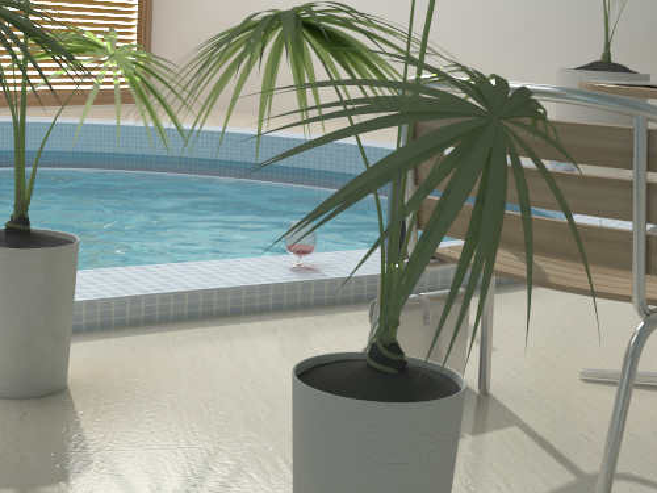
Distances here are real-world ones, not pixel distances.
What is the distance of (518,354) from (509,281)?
0.91 meters

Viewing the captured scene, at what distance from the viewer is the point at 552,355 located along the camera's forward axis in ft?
10.1

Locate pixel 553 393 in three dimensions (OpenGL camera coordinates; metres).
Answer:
(0.53, -0.34, -2.73)

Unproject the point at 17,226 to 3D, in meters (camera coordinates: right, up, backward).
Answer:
(-0.66, 0.04, -2.47)

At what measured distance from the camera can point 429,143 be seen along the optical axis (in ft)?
4.02

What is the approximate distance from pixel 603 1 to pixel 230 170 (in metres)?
2.93

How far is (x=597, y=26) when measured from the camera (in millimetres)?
9291

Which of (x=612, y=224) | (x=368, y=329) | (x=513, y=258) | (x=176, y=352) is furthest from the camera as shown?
(x=612, y=224)

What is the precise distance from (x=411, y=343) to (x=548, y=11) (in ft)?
24.1

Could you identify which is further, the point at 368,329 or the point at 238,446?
the point at 368,329

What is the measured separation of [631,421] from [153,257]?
3143mm

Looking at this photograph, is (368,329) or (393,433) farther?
(368,329)

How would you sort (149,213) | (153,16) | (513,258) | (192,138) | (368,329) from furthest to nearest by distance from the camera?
(153,16), (192,138), (149,213), (368,329), (513,258)

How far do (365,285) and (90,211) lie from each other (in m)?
3.30

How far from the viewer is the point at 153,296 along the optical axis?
313cm

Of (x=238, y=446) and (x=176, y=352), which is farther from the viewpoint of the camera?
(x=176, y=352)

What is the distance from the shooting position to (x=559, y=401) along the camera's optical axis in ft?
8.78

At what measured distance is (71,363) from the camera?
2733mm

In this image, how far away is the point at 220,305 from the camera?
326 centimetres

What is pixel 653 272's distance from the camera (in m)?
2.00

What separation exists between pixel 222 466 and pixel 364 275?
4.78 ft

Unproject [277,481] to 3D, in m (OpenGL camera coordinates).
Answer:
(-0.09, -0.42, -2.10)

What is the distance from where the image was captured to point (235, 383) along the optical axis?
8.73 ft
